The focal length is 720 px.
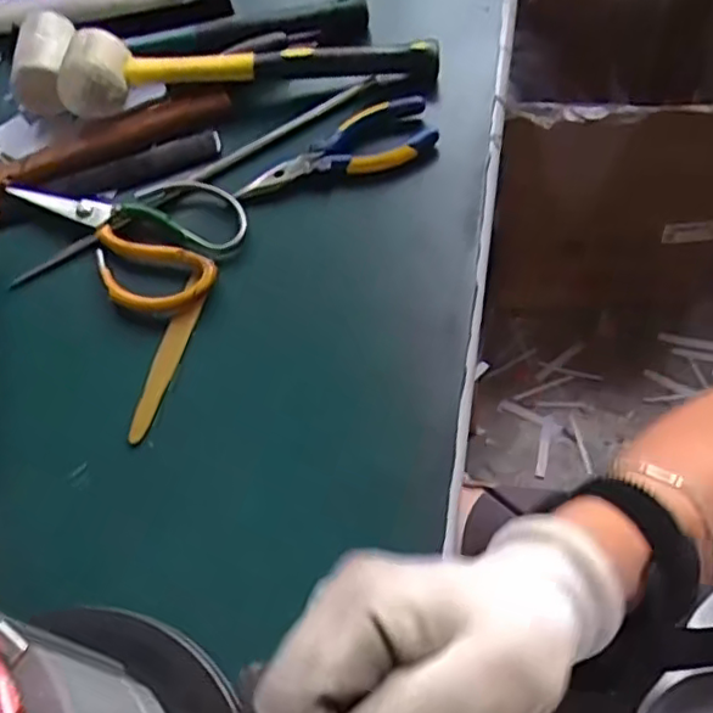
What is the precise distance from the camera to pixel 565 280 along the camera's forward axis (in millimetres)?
1262

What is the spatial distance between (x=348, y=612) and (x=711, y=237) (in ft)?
3.776

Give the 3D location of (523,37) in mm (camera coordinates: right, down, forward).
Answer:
(247, -471, 1064)

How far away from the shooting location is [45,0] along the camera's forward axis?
2.117ft

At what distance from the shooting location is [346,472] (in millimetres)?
437

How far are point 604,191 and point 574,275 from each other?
0.191m

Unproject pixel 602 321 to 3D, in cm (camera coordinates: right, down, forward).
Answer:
(45.0, -6.3, 132.0)

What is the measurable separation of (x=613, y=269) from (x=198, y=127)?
89.1 centimetres

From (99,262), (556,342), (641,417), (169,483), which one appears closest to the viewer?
(169,483)

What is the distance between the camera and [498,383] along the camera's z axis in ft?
4.168

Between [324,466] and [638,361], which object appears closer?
[324,466]

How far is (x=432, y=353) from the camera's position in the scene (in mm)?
458

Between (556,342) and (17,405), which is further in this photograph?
(556,342)

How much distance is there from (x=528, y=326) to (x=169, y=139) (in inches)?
36.11

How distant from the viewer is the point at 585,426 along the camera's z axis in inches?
48.10

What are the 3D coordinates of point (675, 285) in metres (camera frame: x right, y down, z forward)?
(0.556, -0.124, 1.256)

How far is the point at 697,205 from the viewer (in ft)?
3.649

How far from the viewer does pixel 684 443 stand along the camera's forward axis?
31.5 cm

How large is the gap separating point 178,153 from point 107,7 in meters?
0.199

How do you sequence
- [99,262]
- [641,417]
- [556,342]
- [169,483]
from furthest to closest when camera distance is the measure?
[556,342] → [641,417] → [99,262] → [169,483]

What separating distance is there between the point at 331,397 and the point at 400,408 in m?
0.044

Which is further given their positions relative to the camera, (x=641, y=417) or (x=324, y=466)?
(x=641, y=417)

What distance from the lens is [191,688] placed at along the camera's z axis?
347mm
